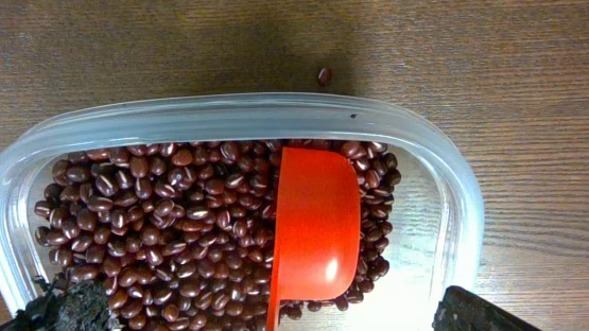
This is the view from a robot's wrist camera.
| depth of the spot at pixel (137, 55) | 16 cm |
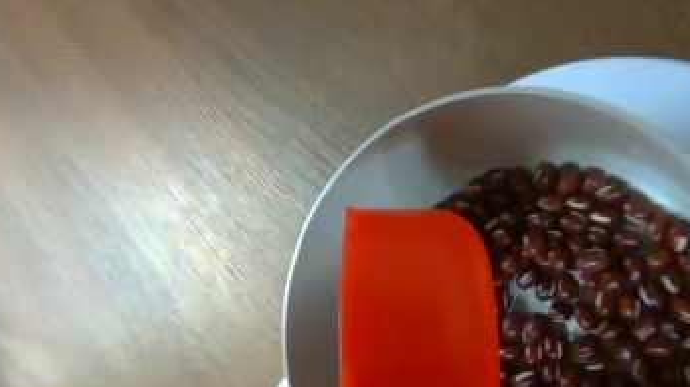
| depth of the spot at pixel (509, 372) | 17 cm |
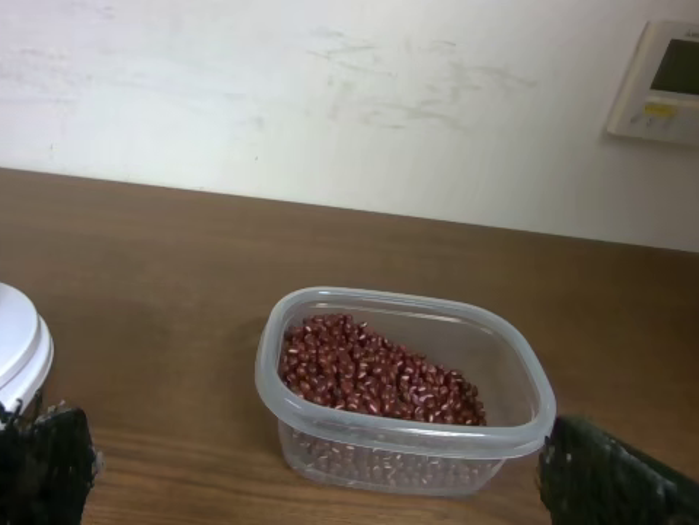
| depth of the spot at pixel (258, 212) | 58 cm |
